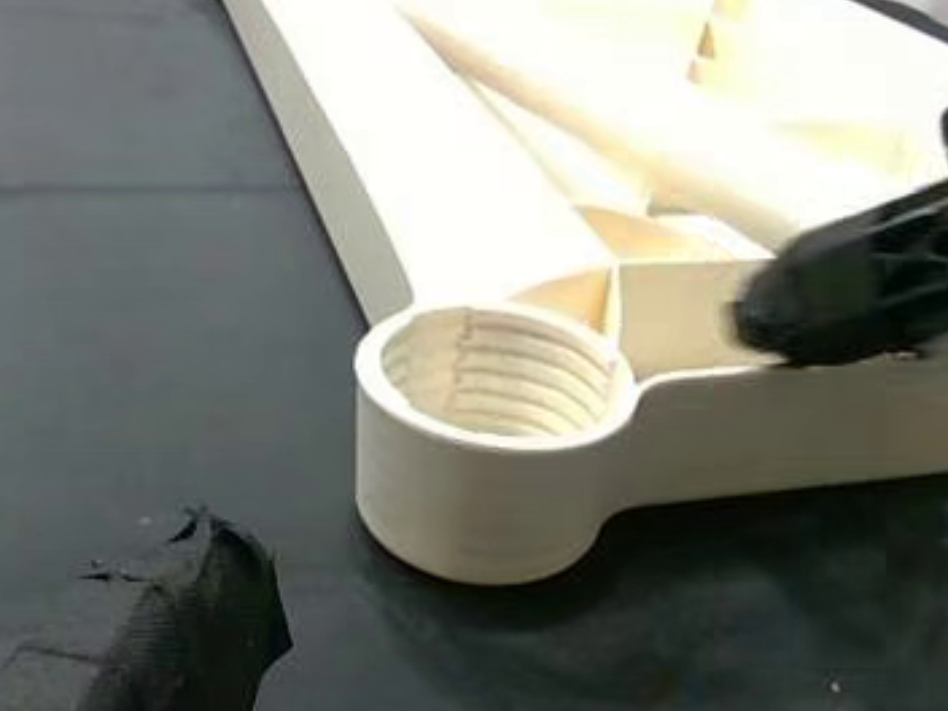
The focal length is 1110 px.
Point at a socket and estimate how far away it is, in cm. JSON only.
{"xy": [491, 383], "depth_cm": 23.7}
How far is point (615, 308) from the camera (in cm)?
25.9
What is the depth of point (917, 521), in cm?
26.1
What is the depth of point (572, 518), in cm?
21.4
